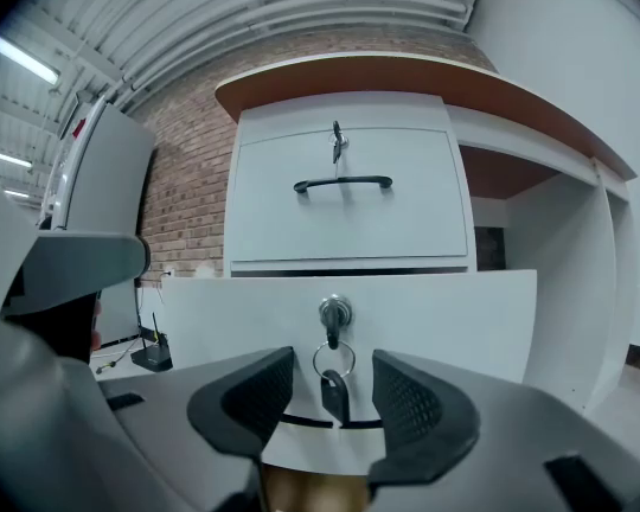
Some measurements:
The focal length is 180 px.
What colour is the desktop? Reddish brown
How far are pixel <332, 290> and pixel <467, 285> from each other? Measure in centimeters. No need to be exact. ~9 cm
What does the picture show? A gripper's two black-tipped jaws are in front of a white desk with keys in its drawer locks, in a room with a brick wall.
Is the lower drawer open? Yes, it's pulled out
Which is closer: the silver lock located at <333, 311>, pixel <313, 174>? Pretty sure it's the silver lock located at <333, 311>.
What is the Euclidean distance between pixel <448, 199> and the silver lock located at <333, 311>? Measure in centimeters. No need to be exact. Just about 20 cm.
